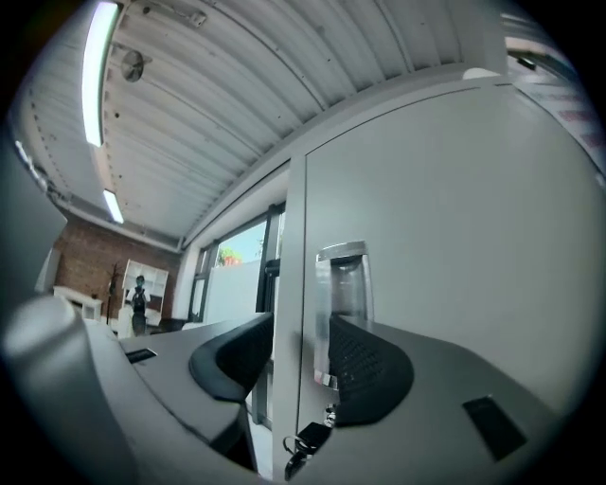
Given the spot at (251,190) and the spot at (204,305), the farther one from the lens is the spot at (204,305).
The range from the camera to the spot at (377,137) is 126 mm.
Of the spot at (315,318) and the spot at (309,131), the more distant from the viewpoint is the spot at (309,131).
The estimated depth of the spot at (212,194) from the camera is 1763 mm.
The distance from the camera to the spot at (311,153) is 174 mm.
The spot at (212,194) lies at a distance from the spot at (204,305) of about 1798 mm.
